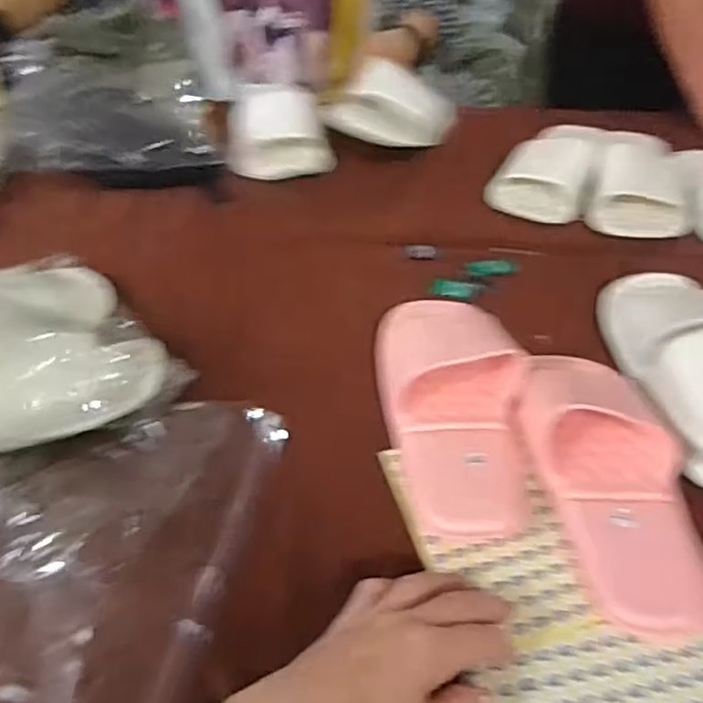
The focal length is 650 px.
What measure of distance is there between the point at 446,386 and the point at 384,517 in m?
0.115

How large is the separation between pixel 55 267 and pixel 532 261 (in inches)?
18.60

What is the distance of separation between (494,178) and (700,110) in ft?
1.211

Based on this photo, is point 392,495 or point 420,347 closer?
point 392,495

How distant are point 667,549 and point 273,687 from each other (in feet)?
0.901

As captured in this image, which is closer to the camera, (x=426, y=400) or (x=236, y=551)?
(x=236, y=551)

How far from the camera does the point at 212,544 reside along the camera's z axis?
422 millimetres

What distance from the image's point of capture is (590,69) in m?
1.119

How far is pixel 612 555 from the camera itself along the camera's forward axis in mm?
441

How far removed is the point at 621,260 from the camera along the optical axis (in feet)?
2.260

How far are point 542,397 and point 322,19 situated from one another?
2.596 feet

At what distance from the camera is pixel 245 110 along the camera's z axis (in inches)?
32.45

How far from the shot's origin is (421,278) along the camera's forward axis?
2.149 feet

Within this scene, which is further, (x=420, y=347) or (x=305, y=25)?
(x=305, y=25)

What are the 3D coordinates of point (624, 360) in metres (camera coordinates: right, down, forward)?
(0.232, 0.007, 0.556)

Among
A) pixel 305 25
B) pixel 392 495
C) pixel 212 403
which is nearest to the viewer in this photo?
pixel 392 495

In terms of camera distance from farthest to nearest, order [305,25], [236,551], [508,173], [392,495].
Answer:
[305,25]
[508,173]
[392,495]
[236,551]

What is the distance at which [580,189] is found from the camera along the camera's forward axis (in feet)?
2.452

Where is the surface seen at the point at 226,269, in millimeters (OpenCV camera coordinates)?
(-125, -82, 657)

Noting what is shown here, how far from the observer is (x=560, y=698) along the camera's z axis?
14.27 inches

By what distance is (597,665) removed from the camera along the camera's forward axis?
1.229ft

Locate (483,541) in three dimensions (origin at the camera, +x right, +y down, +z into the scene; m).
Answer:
(0.089, 0.128, 0.439)

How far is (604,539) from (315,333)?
0.969 ft
